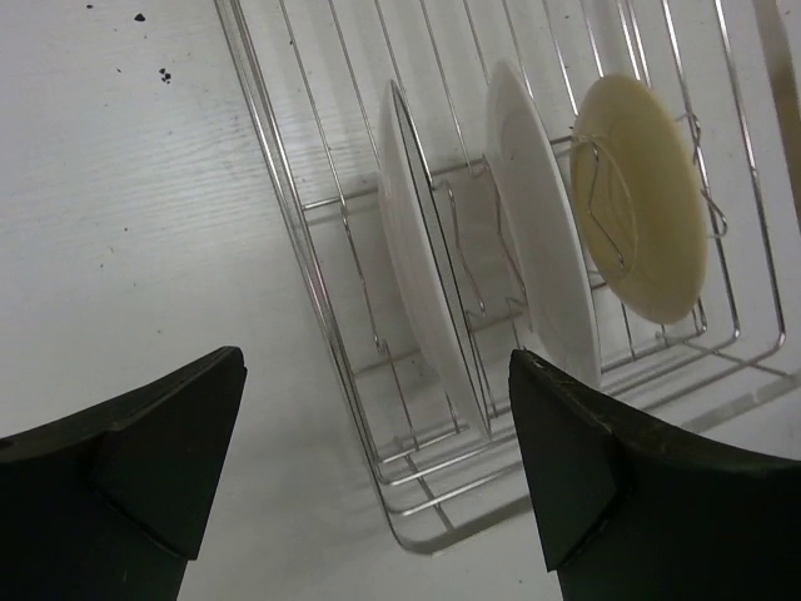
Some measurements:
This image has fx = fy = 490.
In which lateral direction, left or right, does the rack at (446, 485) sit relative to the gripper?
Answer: Right.
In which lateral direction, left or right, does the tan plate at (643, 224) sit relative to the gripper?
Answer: Right.
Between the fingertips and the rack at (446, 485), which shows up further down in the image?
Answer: The rack at (446, 485).
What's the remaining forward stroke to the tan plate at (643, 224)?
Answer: Approximately 11.5 centimetres.
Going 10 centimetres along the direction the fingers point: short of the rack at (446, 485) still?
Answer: Nope.
